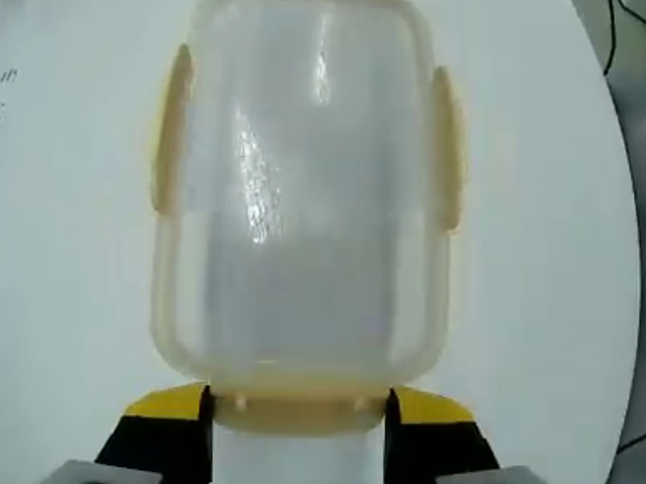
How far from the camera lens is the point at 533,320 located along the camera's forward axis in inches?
8.36

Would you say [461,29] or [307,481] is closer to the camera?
[307,481]

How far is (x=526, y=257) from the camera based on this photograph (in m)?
0.22

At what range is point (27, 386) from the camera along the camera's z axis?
7.50 inches

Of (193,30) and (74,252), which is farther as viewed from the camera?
(193,30)

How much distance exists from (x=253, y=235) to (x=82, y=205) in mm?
144

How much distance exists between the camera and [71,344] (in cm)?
19.8

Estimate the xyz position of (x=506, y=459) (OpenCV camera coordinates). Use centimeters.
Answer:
(13.8, 16.1, 20.0)

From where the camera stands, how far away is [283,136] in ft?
0.57

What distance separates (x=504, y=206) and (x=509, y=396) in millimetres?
132

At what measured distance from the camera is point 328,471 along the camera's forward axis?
0.643 ft

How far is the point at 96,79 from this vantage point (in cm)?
22.1

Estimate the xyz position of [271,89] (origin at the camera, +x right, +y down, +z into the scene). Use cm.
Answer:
(-2.7, -8.2, 17.7)

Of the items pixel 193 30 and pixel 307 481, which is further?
pixel 193 30

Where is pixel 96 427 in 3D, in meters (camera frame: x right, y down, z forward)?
(-0.160, 0.138, 0.191)

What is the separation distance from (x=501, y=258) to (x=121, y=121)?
0.28 metres

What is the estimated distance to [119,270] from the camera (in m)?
0.21

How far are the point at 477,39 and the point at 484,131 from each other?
0.09 meters

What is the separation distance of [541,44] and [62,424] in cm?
51.3

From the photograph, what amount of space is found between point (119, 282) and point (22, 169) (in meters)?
0.14

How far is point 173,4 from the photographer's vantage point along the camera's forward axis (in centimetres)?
23.2
